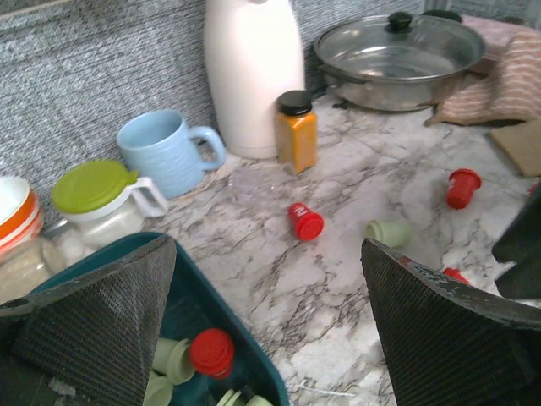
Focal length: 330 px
**As seen from the camera, a string stretched from the gripper to the blue mug would run in which direction, right or left?**
left

**In the camera image, with column numbers increasing leftward, does the blue mug have a larger or smaller column number than the gripper?**
larger

